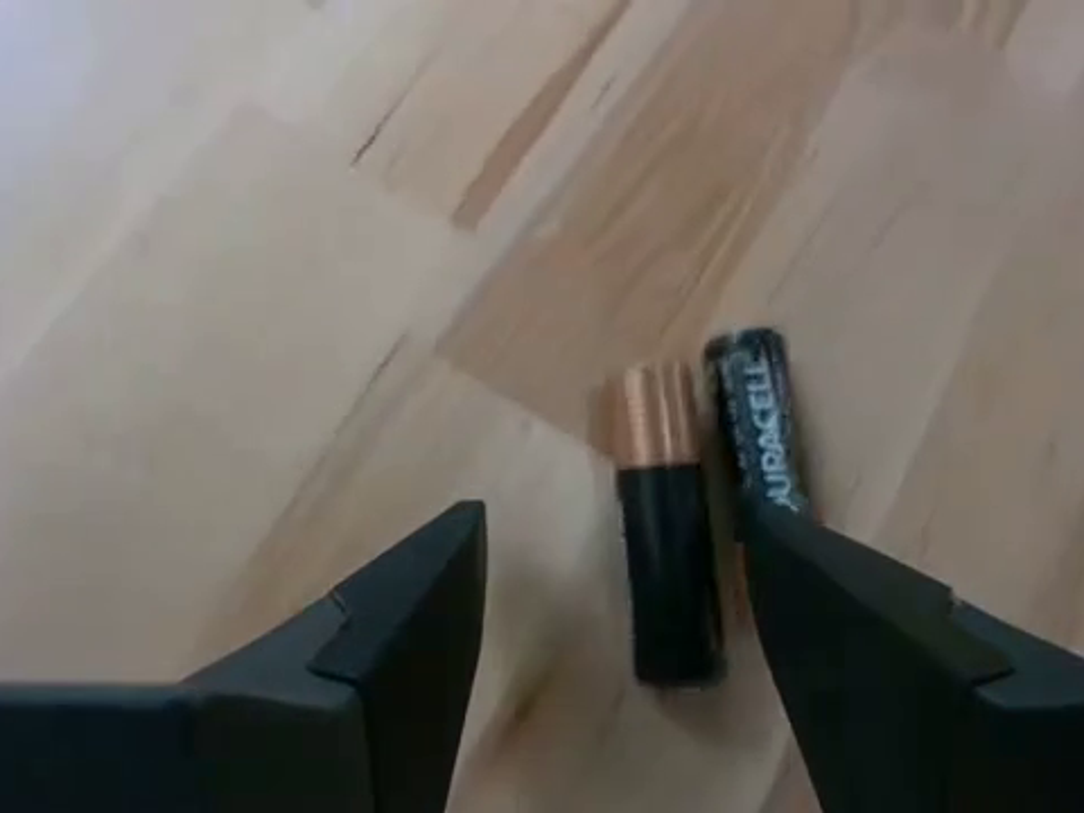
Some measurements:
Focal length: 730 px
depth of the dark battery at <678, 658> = 10.7 cm
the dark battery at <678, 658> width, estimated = 1.3 cm
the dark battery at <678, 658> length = 4.9 cm
